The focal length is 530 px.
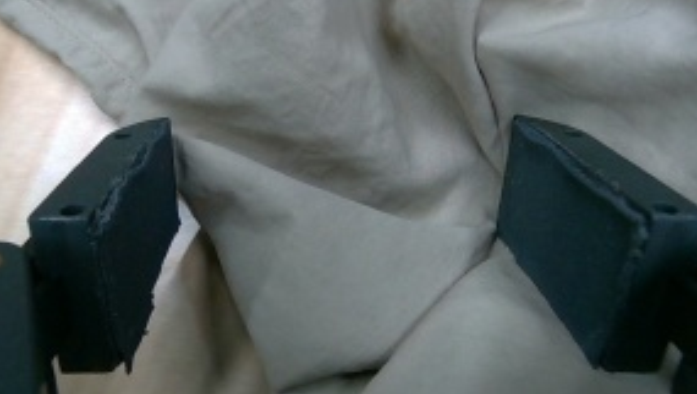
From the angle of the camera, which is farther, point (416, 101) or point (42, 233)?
point (416, 101)

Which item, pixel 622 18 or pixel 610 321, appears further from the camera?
pixel 622 18

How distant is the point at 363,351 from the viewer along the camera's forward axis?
9.3cm

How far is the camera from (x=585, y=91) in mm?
119

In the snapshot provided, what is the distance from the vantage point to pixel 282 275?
96 millimetres

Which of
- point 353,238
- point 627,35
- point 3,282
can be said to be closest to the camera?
point 3,282

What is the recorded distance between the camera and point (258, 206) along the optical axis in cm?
9.8

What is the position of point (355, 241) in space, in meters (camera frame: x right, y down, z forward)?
(0.001, 0.008, 0.099)

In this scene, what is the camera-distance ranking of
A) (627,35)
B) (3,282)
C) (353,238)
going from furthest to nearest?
(627,35), (353,238), (3,282)

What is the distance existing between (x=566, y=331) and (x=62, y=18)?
0.12 metres

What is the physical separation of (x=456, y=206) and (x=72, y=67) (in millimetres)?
91

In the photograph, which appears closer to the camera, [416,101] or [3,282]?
[3,282]

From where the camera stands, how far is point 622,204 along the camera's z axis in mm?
79

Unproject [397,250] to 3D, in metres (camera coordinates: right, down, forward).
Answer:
(0.009, 0.010, 0.100)

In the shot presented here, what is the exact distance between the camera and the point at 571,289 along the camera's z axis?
0.292 feet

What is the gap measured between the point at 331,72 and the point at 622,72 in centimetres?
6.2

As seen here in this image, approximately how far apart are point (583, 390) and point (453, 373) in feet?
0.07

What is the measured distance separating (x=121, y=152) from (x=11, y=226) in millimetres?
44

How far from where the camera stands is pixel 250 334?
101 mm

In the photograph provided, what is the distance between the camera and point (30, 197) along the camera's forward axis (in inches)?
4.43

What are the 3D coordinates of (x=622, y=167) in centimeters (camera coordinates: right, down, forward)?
(4.3, -0.5, 8.7)

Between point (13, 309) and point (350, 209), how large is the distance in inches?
2.27

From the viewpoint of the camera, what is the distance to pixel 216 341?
0.10 metres
